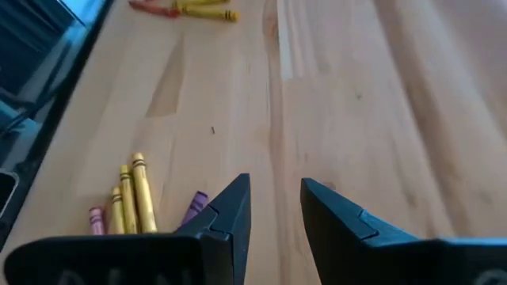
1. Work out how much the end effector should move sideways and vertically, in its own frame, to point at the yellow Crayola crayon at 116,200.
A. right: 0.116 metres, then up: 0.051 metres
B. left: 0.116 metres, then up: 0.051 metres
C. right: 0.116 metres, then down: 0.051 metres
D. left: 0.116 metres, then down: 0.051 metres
D
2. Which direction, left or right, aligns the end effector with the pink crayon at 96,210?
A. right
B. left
B
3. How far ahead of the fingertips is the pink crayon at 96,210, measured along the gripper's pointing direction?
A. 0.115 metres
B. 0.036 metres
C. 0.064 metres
C
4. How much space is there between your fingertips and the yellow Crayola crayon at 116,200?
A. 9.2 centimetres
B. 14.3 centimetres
B
